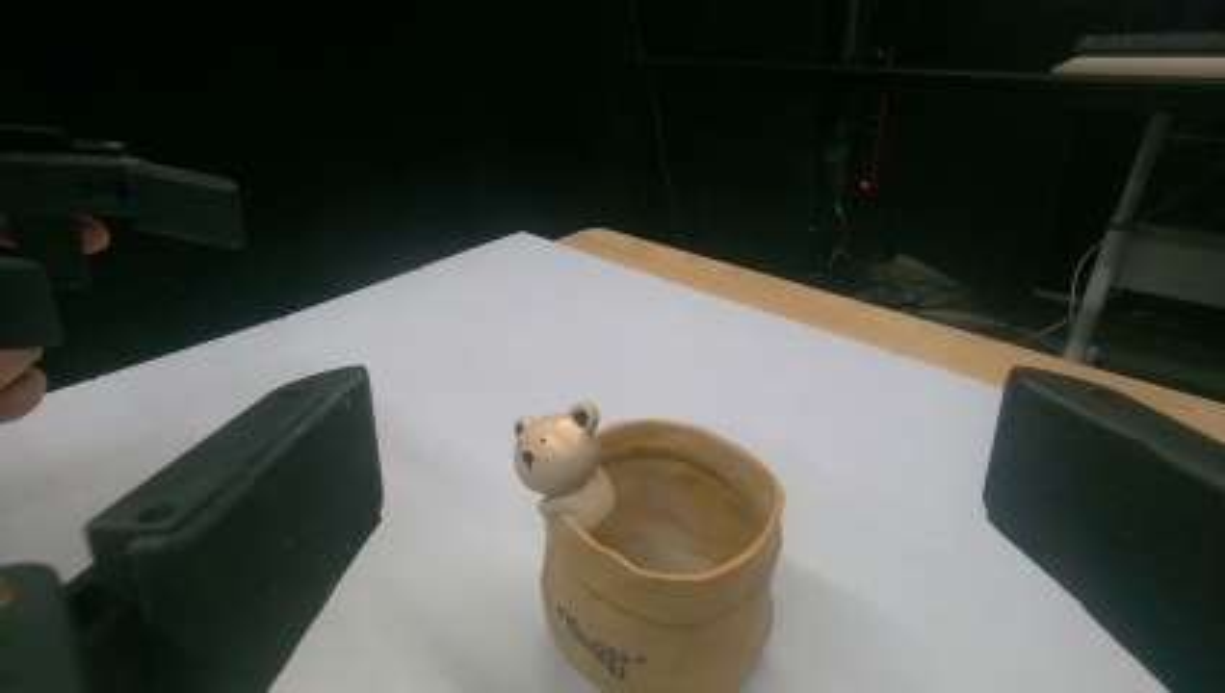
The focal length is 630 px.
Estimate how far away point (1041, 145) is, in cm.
146.8
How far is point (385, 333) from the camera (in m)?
0.471
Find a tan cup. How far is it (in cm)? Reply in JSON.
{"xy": [651, 581], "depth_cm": 17.5}
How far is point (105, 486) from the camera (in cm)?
33.3
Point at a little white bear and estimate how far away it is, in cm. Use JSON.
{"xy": [559, 469], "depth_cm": 18.8}
